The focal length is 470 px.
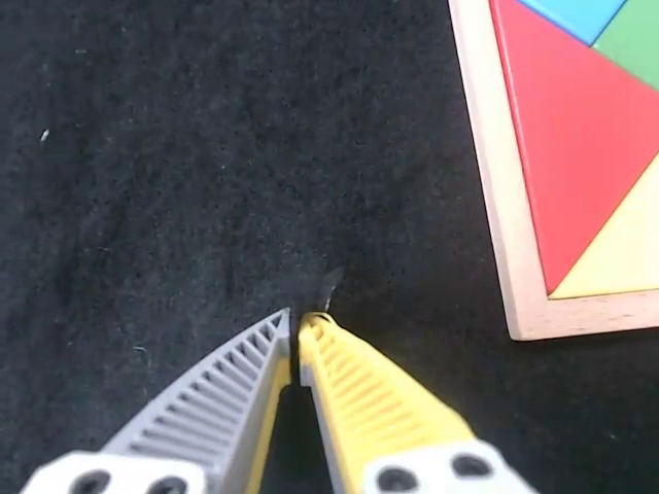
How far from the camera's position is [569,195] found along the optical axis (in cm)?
13.5

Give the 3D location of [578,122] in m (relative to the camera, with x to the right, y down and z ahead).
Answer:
(0.076, -0.035, 0.138)

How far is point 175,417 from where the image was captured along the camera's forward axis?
0.292ft

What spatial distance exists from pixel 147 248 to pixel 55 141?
0.048 m

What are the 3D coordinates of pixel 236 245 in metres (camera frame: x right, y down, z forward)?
(-0.025, 0.001, 0.143)

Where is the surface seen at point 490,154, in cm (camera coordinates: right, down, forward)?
(5.1, -2.5, 13.8)

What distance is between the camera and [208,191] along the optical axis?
0.146 m

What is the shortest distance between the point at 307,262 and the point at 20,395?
9.4 centimetres

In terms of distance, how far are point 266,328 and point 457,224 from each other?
65mm

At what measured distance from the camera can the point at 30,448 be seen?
137 mm

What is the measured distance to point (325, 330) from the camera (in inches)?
4.63

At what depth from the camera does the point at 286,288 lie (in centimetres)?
14.0

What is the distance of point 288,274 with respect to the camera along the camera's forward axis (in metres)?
0.141

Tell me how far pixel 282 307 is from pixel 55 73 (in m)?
0.109

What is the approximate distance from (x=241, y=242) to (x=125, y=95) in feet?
0.205

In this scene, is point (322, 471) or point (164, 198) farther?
point (164, 198)

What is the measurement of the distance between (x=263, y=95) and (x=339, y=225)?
0.049 m

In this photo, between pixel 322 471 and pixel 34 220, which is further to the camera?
pixel 34 220

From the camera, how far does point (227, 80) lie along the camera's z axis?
0.152 m

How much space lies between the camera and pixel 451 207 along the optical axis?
14.0cm
